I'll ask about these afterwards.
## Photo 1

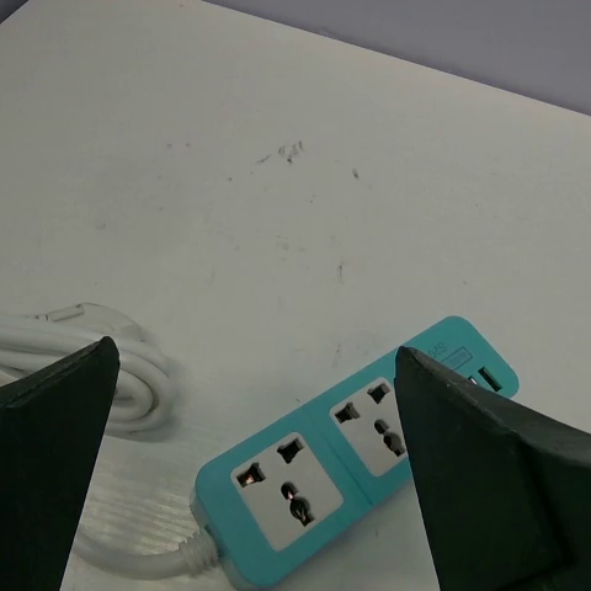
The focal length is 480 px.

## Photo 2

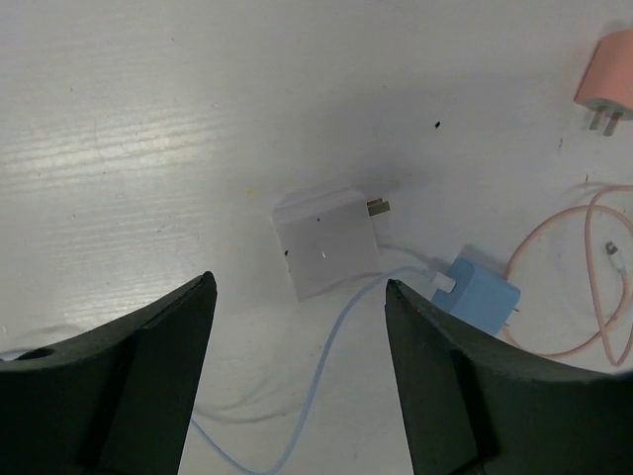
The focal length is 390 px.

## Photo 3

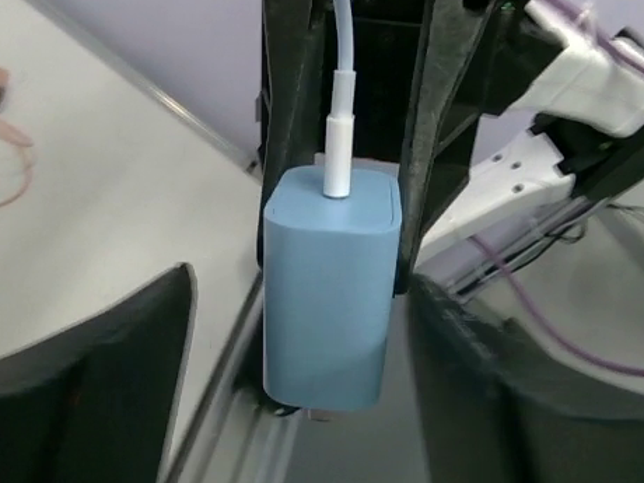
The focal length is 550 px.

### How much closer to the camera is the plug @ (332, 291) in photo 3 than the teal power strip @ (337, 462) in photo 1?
0.090 m

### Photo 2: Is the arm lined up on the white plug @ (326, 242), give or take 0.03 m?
No

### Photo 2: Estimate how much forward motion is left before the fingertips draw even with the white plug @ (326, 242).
0.064 m

